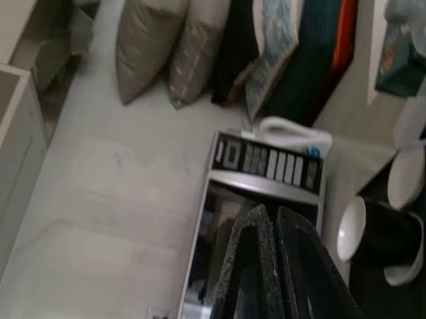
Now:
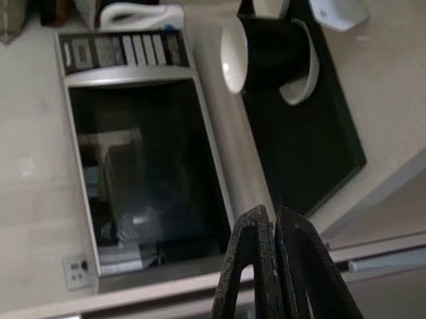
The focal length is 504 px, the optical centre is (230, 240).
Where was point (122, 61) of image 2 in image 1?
[263, 171]
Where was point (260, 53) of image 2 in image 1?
[374, 236]
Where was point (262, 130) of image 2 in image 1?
[358, 285]
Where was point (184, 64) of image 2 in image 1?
[315, 191]
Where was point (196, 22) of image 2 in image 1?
[341, 154]
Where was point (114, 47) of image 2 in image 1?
[261, 157]
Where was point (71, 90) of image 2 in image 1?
[211, 181]
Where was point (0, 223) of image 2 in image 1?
[111, 257]
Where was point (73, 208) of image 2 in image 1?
[175, 267]
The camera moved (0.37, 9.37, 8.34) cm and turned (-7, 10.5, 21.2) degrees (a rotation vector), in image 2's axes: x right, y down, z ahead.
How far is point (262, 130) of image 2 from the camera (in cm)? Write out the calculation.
Same point in image 1: (358, 285)
Lens distortion: small
Corrected for the turn = (358, 285) rotated by (7, -10.5, -21.2) degrees = (261, 193)
Shift in y = 193 - 130 = 63 px
Pixels from centre = 193 - 240 = -47 px
Depth = (focal length * move down - pixels from centre * move ahead) / shift = (504 * 9.37 - (-47) * 8.34) / 63 = (4722.48 - (-391.98)) / 63 = 5114.46 / 63 = 81.2 cm
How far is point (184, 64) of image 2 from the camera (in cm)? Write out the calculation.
Same point in image 1: (315, 191)
Lens distortion: small
Corrected for the turn = (315, 191) rotated by (7, -10.5, -21.2) degrees = (190, 119)
Shift in y = 119 - 64 = 55 px
Pixels from centre = 119 - 240 = -121 px
Depth = (focal length * move down - pixels from centre * move ahead) / shift = (504 * 9.37 - (-121) * 8.34) / 55 = (4722.48 - (-1009.14)) / 55 = 5731.62 / 55 = 104.2 cm
